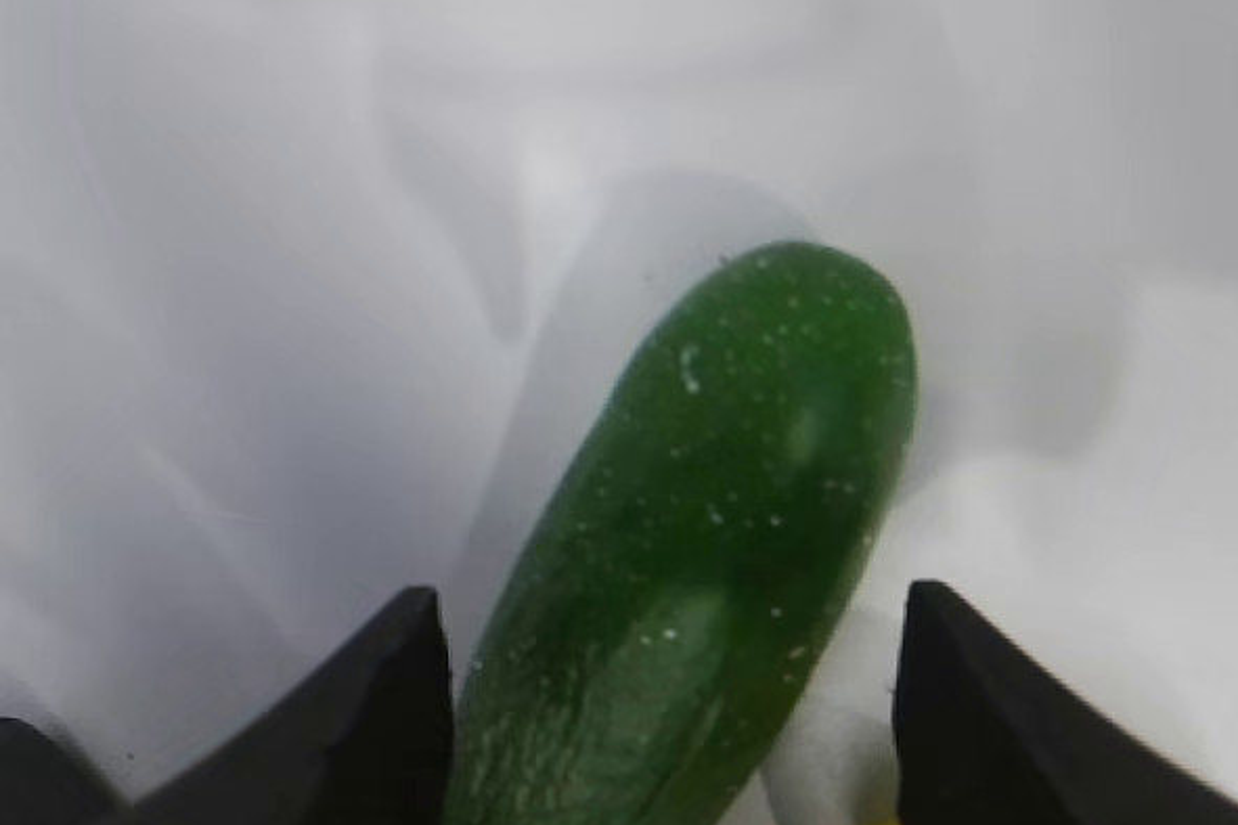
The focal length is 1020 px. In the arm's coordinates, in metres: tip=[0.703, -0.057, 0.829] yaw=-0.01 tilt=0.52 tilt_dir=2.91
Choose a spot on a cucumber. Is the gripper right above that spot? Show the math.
Cucumber: at (692, 566)
Spot straight below the gripper: (664, 654)
Error right in the image ≈ 0.003 m
Error up in the image ≈ 0.012 m
Image right, in the arm's axes = (cos(yaw), sin(yaw)) = (cos(-0.01), sin(-0.01)) = (1.000, -0.010)
Image up, in the arm's axes = (-sin(yaw), cos(yaw)) = (0.010, 1.000)
Move = error right × image right + error up × image up = 0.003 × (1.000, -0.010) + 0.012 × (0.010, 1.000) = (0.003, 0.012) m
Target = tip + move = (0.703, -0.057) + (0.003, 0.012) = (0.706, -0.045) m
Length of the move = √(0.003² + 0.012²) = 0.012 m
Lined up (within 0.02 m)? 0.012 < 0.02, so yes
